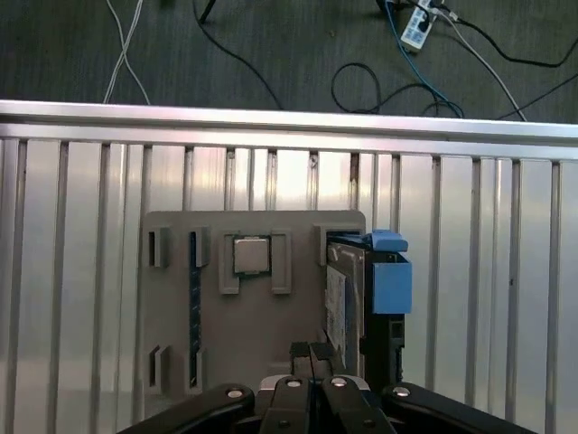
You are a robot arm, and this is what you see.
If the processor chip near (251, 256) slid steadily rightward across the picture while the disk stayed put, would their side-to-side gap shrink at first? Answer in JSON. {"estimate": "yes"}
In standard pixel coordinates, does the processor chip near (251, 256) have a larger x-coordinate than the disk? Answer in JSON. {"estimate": "no"}
